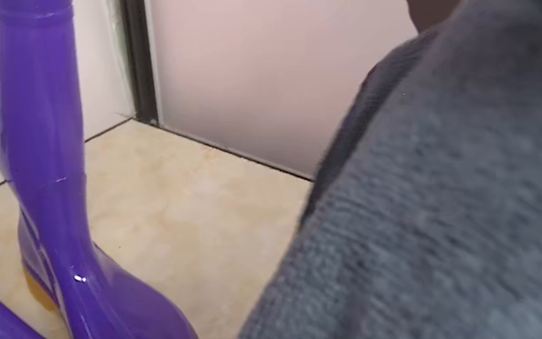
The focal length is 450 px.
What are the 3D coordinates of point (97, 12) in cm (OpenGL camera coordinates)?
(-28.8, 24.1, -72.1)

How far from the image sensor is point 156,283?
0.44 m

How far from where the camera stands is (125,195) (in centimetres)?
56.3

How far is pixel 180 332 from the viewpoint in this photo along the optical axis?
0.34 metres

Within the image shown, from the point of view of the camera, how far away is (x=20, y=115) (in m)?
0.29

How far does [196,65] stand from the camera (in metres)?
0.73

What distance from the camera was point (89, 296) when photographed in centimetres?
32.4

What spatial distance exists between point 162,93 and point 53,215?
514 mm

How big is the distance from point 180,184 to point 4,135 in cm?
29.8

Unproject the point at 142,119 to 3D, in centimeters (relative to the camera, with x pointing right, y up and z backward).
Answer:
(-24.1, 8.7, -81.6)

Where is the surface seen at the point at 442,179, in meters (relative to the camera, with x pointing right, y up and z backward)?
(0.022, -0.001, -0.058)

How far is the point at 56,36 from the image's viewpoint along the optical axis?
0.866ft

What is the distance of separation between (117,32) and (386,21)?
18.22 inches

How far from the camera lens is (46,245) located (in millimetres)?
328

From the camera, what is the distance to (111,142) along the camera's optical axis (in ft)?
2.24
